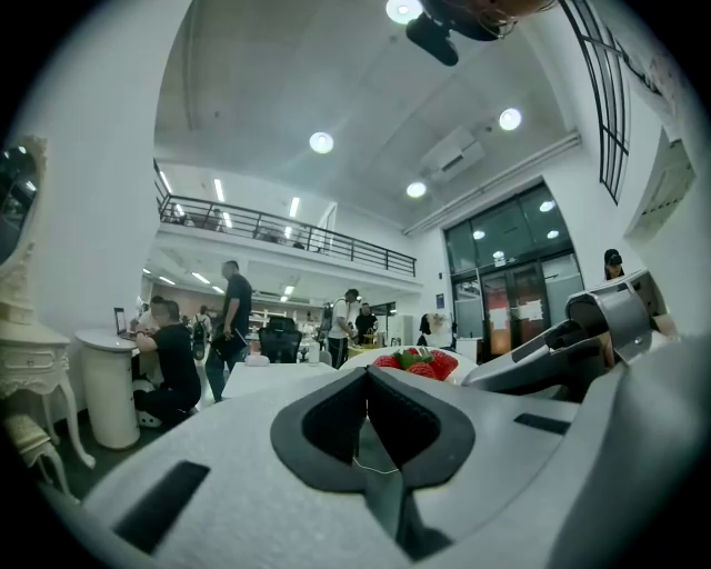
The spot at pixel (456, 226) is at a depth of 5364 mm.
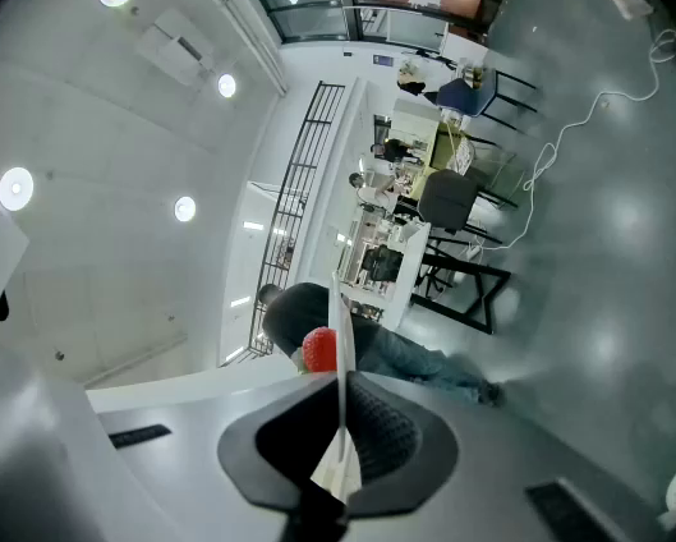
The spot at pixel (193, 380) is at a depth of 1744 mm.
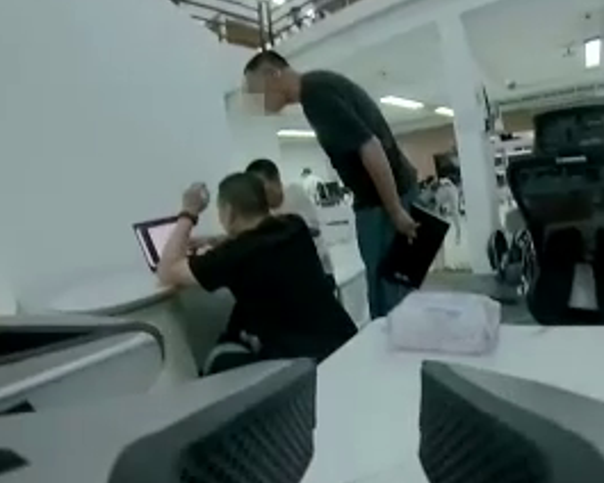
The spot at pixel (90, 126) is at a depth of 1493 mm.
